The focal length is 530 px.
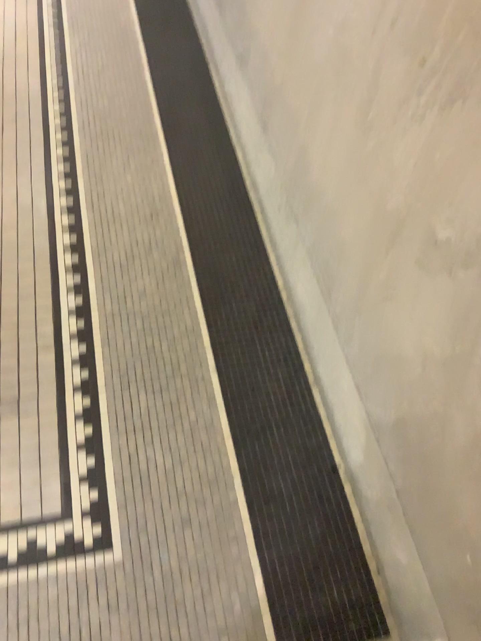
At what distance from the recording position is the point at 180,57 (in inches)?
91.6

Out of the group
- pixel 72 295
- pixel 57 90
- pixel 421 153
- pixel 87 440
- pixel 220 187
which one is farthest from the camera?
pixel 57 90

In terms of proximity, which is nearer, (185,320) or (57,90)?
(185,320)

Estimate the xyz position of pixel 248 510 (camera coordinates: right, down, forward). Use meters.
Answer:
(0.02, 0.47, 1.30)

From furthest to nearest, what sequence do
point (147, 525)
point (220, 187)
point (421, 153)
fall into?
point (220, 187) → point (147, 525) → point (421, 153)

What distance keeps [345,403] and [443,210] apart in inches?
23.4

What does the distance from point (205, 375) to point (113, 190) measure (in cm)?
77

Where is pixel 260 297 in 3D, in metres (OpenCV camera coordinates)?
(0.06, -0.07, 1.68)

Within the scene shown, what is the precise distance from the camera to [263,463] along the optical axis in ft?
4.52

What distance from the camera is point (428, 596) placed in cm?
106

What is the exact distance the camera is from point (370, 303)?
1165 millimetres

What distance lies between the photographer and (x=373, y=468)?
1.23 meters

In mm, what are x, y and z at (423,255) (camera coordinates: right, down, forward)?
(330, -115, 962)

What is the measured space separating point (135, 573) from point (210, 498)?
238 millimetres

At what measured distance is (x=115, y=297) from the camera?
1580 millimetres

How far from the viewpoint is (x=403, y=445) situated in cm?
109

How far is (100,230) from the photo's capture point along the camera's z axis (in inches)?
67.4

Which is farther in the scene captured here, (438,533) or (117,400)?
(117,400)

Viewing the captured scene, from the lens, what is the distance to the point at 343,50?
3.89 ft

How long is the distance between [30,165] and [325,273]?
3.67ft

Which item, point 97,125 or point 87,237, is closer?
point 87,237

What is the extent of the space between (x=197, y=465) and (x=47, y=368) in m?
0.48

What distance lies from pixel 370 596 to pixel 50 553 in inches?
29.4
